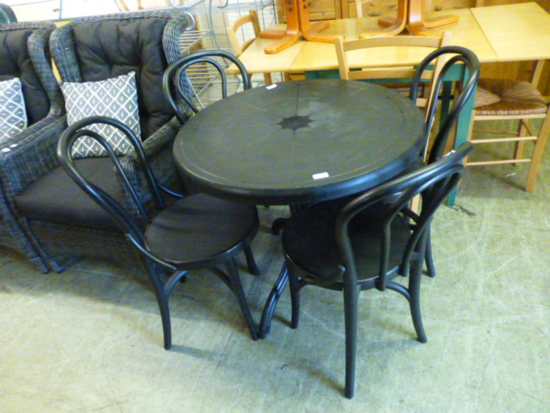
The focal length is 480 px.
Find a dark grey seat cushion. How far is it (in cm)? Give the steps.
Position in the image: (127, 57)
Edge pixels: (96, 22), (172, 117)
Span in the image = sqrt((172 - 96)**2 + (117 - 22)**2) = 122 px
Real span ~ 56.9 cm
Distance from the camera = focal length * real span / span in the image = 480 * 56.9 / 122 = 223.9 cm
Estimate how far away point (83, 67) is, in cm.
235.2
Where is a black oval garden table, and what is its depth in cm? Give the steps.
Position in the image: (299, 145)
Edge pixels: (178, 169), (422, 123)
Span in the image = sqrt((422 - 178)**2 + (169 - 123)**2) = 248 px
Real span ~ 83.7 cm
Distance from the camera = focal length * real span / span in the image = 480 * 83.7 / 248 = 162.0 cm
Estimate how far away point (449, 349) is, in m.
1.758
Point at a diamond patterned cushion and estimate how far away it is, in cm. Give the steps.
Position in the image: (103, 104)
Edge pixels: (96, 155), (109, 79)
Span in the image = sqrt((109 - 96)**2 + (155 - 79)**2) = 77 px
Real span ~ 35.7 cm
Distance from the camera = focal length * real span / span in the image = 480 * 35.7 / 77 = 222.5 cm
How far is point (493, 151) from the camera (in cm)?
271.4
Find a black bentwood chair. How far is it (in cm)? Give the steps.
Position in the image: (368, 244)
Edge pixels: (291, 323), (469, 144)
Span in the image = sqrt((469 - 291)**2 + (323 - 144)**2) = 252 px
Real span ~ 80.8 cm
Distance from the camera = focal length * real span / span in the image = 480 * 80.8 / 252 = 153.9 cm
